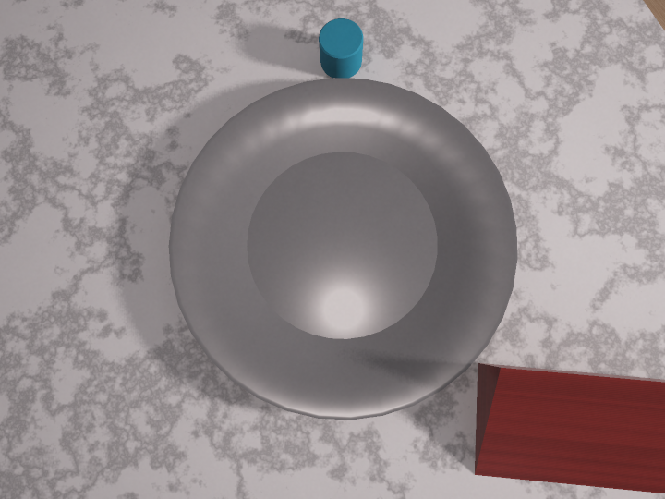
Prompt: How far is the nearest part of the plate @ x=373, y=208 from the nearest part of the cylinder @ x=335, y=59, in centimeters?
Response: 1.0cm

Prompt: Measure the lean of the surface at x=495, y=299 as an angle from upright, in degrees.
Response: 70°

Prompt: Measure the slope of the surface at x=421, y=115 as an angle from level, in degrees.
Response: 20°

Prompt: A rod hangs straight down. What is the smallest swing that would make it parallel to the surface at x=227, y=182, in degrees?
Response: 70°

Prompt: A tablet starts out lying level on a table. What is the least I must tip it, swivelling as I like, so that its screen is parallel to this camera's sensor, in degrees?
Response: 11°

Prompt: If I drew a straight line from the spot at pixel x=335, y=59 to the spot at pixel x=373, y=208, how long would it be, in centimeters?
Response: 11.4cm

